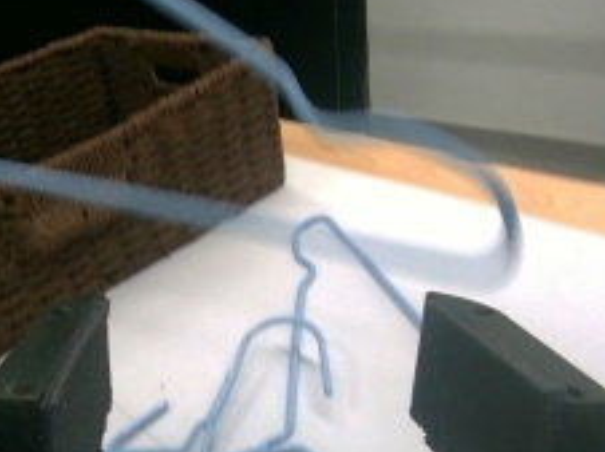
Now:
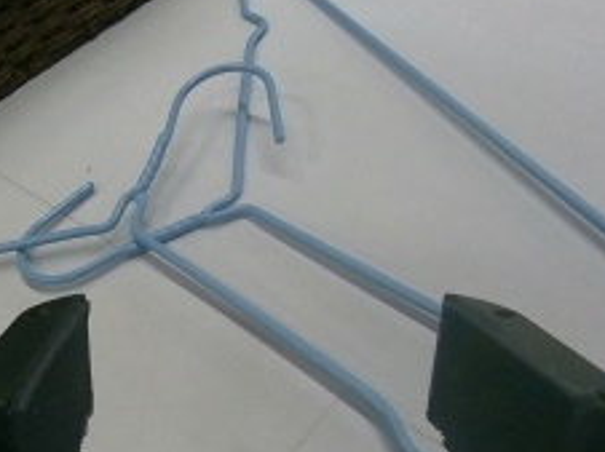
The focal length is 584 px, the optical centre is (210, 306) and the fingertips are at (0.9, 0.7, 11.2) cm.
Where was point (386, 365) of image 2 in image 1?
out of view
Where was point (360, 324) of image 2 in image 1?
out of view
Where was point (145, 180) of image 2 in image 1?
[215, 412]
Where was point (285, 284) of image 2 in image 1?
out of view
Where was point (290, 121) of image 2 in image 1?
[335, 368]
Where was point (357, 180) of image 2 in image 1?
[391, 434]
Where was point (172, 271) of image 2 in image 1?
out of view
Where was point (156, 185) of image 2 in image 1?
[222, 416]
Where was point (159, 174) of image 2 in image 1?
[226, 407]
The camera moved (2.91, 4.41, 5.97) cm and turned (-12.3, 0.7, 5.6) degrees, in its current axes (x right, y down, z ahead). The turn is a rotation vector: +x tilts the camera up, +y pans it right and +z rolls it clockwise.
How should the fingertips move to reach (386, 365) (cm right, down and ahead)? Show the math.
Match in image 1: out of view, so can't triangulate
Estimated depth ~ 18.6 cm
Right of the camera = (x - centre x) * depth / focal length = (386 - 210) * 18.6 / 584 = 5.6 cm
Down from the camera = (y - centre y) * depth / focal length = (365 - 306) * 18.6 / 584 = 1.9 cm
Offset = (right, down, depth) - fingertips = (5.6, 1.9, 18.6) - (0.9, 0.7, 11.2) = (4.7, 1.2, 7.4) cm
Between the fingers? no
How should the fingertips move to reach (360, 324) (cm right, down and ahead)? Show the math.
Match in image 1: out of view, so can't triangulate
Estimated depth ~ 19.8 cm
Right of the camera = (x - centre x) * depth / focal length = (360 - 210) * 19.8 / 584 = 5.1 cm
Down from the camera = (y - centre y) * depth / focal length = (324 - 306) * 19.8 / 584 = 0.6 cm
Offset = (right, down, depth) - fingertips = (5.1, 0.6, 19.8) - (0.9, 0.7, 11.2) = (4.2, -0.1, 8.6) cm
Between the fingers? no
